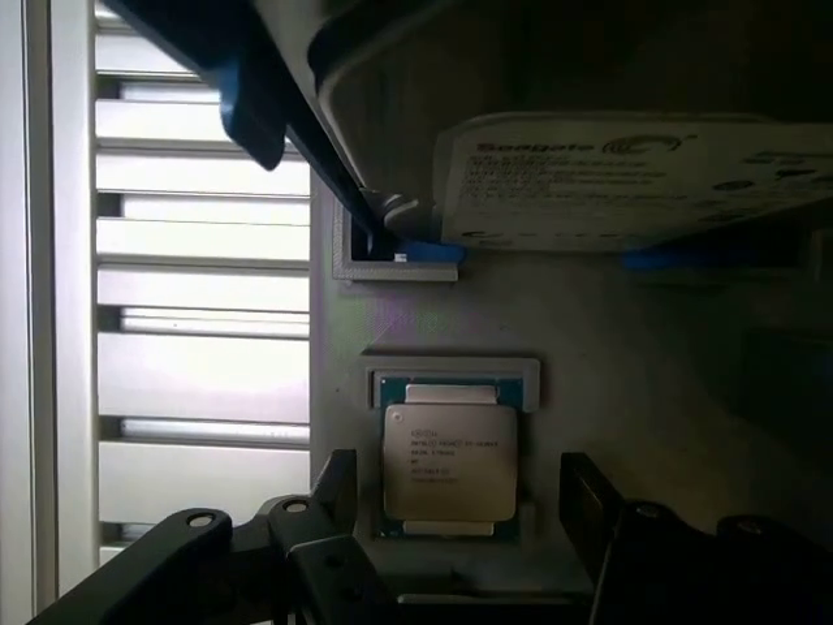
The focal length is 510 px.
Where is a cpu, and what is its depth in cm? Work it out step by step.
Position in the image: (449, 462)
Opposite edges: (450, 384), (450, 535)
Apparent size = 535 - 384 = 151 px
Real size: about 4.8 cm
Depth = focal length * real size / apparent size = 510 * 4.8 / 151 = 16.2 cm
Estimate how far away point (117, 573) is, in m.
0.079
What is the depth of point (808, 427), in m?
0.139
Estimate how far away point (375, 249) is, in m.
0.148
